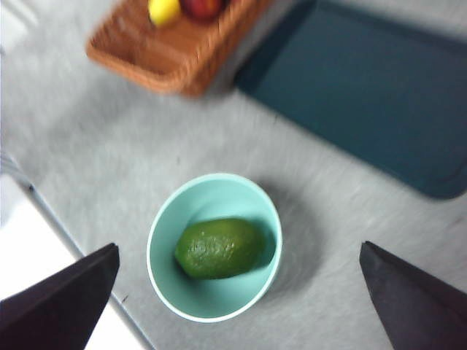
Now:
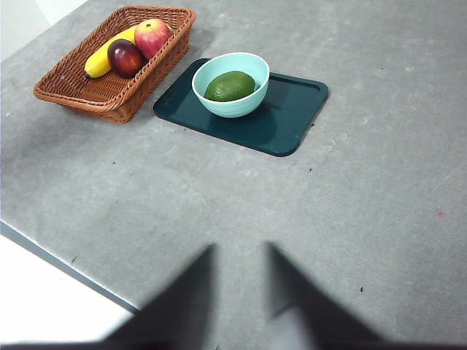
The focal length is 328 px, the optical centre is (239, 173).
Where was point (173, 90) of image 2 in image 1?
[264, 48]
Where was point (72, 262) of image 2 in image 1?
[123, 302]
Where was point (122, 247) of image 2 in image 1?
hidden
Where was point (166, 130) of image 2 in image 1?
[249, 115]
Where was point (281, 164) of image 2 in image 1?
[430, 215]
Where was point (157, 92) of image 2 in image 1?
[243, 49]
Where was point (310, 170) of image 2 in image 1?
out of view
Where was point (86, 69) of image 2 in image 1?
[151, 13]
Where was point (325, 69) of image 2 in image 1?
out of view
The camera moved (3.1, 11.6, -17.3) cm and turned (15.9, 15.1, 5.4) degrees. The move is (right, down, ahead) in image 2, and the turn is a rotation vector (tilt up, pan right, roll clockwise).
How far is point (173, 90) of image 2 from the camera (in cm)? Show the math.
Match in image 1: (264, 48)
Lens distortion: small
Corrected for the turn = (264, 48) rotated by (-15.9, -15.1, -5.4) degrees = (170, 146)
Shift in y = 146 - 90 = 56 px
Pixels from centre = 146 - 173 = -27 px
Depth = (focal length * move down - pixels from centre * move ahead) / shift = (328 * 11.6 - (-27) * (-17.3)) / 56 = (3804.8 - 467.1) / 56 = 3337.7 / 56 = 59.6 cm
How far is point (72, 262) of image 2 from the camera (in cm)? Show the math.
Match in image 1: (123, 302)
Lens distortion: small
Corrected for the turn = (123, 302) rotated by (-15.9, -15.1, -5.4) degrees = (0, 478)
Shift in y = 478 - 262 = 216 px
Pixels from centre = 478 - 173 = 305 px
Depth = (focal length * move down - pixels from centre * move ahead) / shift = (328 * 11.6 - 305 * (-17.3)) / 216 = (3804.8 - (-5276.5)) / 216 = 9081.3 / 216 = 42.0 cm
